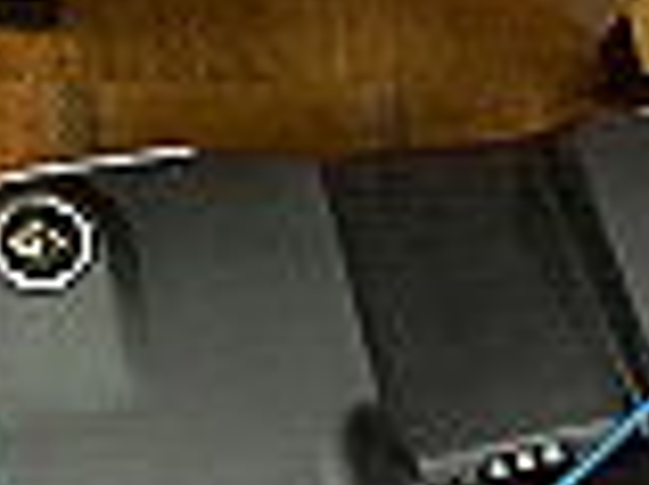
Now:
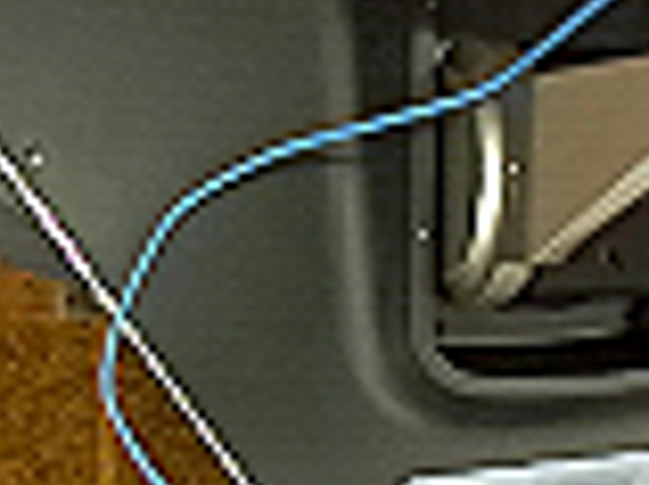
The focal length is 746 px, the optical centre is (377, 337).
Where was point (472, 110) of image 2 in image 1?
out of view
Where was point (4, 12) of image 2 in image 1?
out of view
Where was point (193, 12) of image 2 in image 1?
out of view
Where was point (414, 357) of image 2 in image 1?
out of view
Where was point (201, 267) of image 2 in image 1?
out of view
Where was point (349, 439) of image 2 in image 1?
out of view
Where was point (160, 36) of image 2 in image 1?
out of view
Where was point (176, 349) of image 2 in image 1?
out of view
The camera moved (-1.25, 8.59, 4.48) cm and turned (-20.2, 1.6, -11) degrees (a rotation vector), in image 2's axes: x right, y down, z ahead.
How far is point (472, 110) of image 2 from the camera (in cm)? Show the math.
Match in image 1: out of view, so can't triangulate
Estimated depth ≈ 31.5 cm
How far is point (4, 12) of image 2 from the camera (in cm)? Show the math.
Match in image 1: out of view, so can't triangulate
Estimated depth ≈ 34.4 cm
